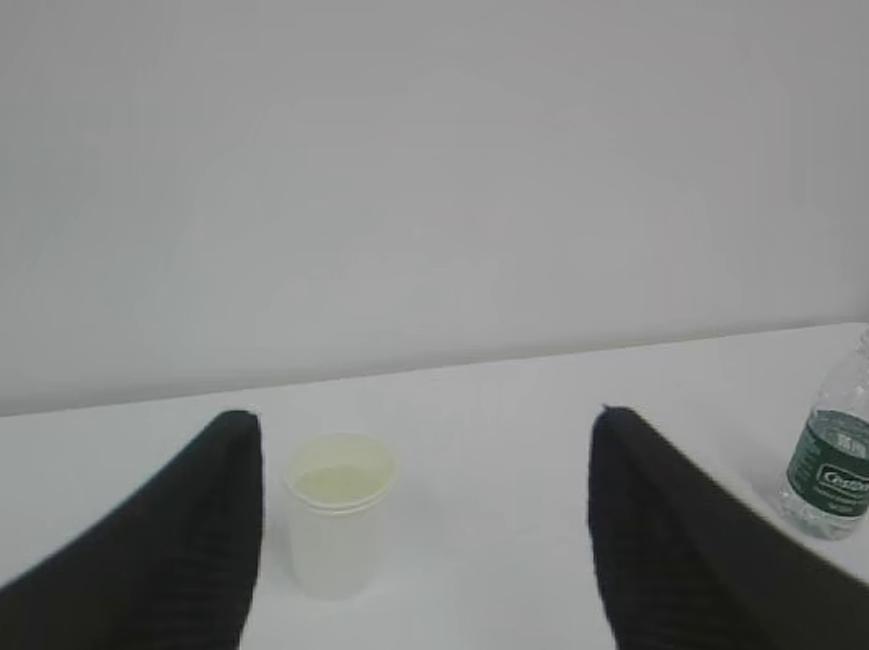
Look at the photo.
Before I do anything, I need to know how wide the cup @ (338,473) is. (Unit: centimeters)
Around 5.6 centimeters across.
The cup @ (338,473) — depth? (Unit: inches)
The cup @ (338,473) sits about 21.1 inches away.
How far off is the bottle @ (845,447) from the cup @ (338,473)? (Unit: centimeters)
Best guess: 35.9 centimeters.
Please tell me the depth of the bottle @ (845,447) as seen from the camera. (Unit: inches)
Looks like 22.6 inches.
